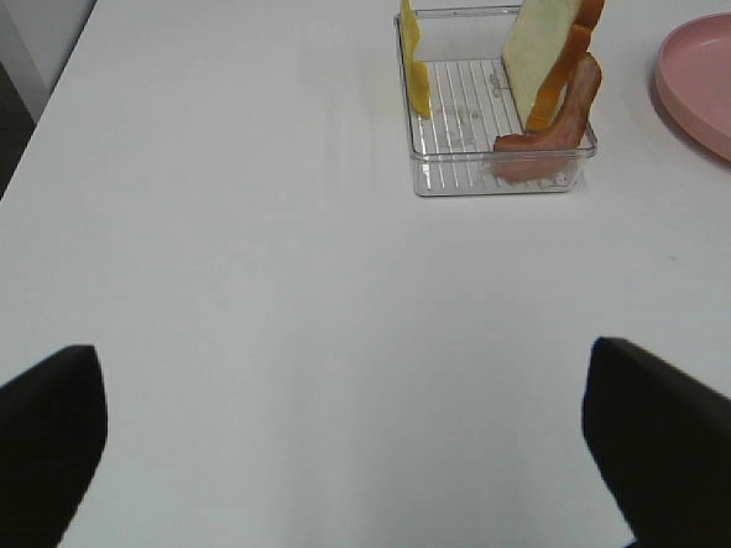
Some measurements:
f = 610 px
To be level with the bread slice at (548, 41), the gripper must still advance 39.7 cm.
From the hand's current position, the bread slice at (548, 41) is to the right.
